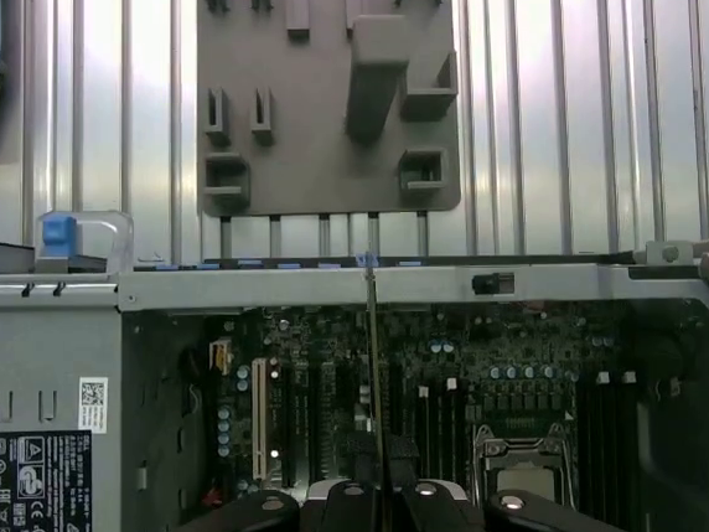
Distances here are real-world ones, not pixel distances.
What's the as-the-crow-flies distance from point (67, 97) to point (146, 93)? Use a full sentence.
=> The actual distance between point (67, 97) and point (146, 93) is close to 6.4 cm.
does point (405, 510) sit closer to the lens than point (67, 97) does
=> yes
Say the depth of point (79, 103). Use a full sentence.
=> From the viewpoint of this photo, point (79, 103) is 39.4 cm away.
